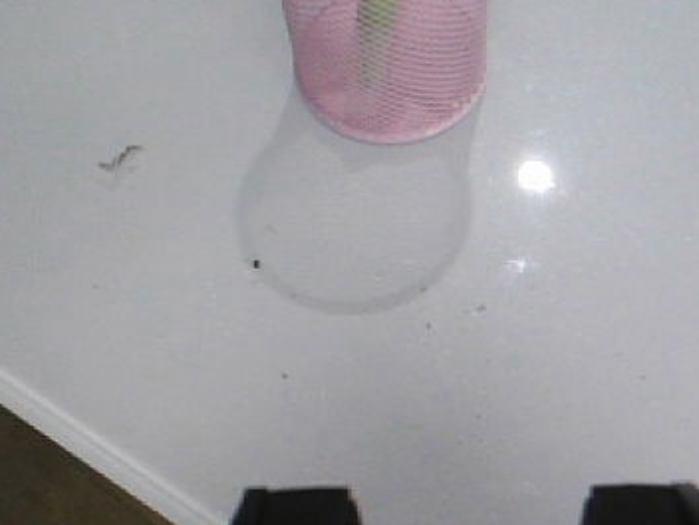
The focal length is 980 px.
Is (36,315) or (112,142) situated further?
(112,142)

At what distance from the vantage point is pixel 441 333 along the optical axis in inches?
14.33

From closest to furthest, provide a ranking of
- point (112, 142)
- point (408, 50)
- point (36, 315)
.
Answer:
point (408, 50) < point (36, 315) < point (112, 142)

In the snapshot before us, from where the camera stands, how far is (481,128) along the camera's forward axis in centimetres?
40.4

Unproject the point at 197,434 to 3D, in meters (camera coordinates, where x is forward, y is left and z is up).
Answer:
(0.354, 0.054, -0.061)

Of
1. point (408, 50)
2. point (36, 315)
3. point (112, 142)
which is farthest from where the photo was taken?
point (112, 142)

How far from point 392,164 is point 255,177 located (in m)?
0.056

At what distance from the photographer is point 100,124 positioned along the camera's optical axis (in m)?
0.420

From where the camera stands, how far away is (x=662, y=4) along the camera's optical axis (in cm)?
42.6

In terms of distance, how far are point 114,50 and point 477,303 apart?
0.195m

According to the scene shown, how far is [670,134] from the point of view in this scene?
1.297 feet

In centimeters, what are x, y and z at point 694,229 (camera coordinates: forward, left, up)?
(37.4, -13.5, 1.3)

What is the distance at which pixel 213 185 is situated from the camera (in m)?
0.402

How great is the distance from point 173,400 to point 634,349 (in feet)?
0.557

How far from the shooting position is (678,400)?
1.127 ft

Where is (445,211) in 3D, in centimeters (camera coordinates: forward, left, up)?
(38.7, -3.8, 2.0)

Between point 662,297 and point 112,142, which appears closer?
point 662,297

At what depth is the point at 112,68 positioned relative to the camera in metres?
0.433

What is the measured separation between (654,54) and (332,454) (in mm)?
219

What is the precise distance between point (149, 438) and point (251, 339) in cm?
5.0

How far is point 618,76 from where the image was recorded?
410mm

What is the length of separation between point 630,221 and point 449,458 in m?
0.120

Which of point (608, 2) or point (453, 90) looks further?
point (608, 2)
